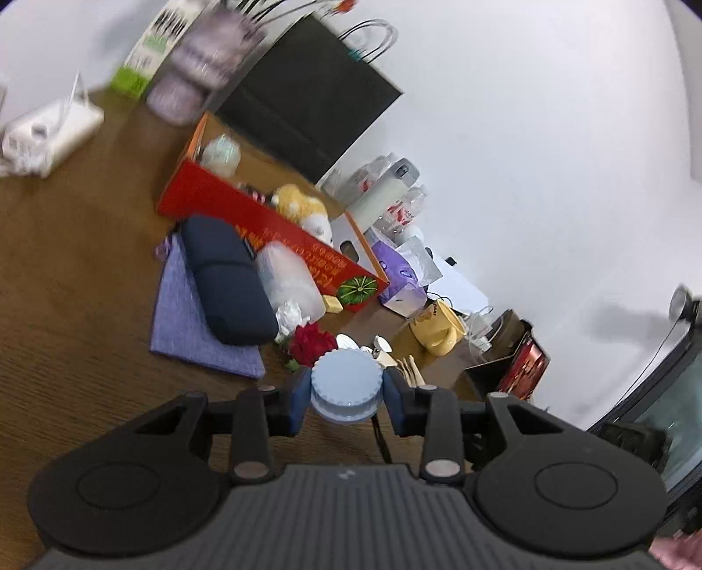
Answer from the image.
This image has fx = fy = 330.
the spot at (374, 442) or the spot at (254, 326) nearer to camera
The spot at (254, 326)
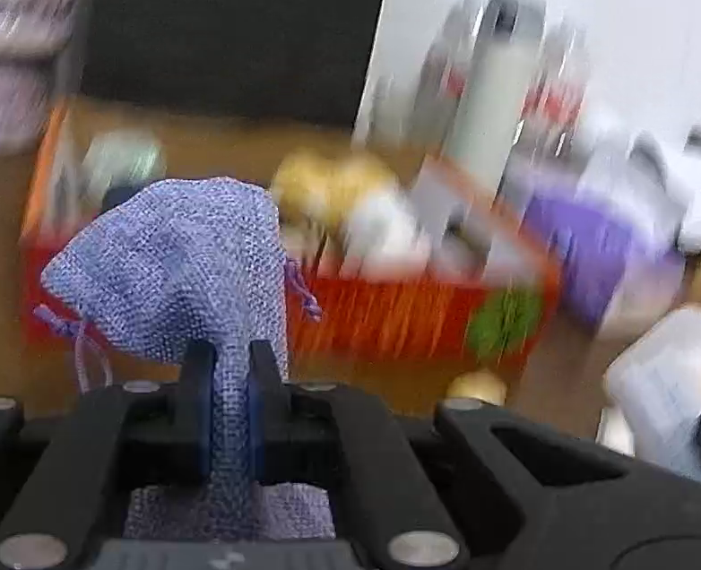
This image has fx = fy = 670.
the spot at (367, 367) or the spot at (675, 216) nearer to camera
The spot at (367, 367)
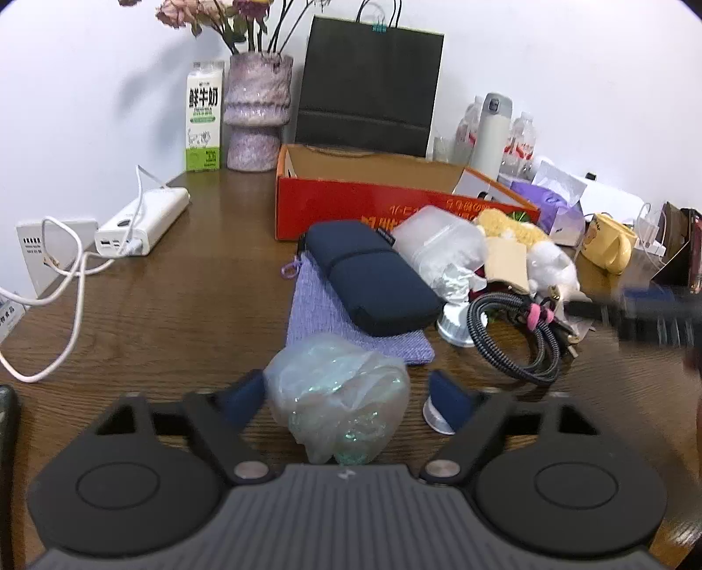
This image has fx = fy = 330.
the spot at (271, 347) or the spot at (477, 255) nearer to camera
The spot at (271, 347)
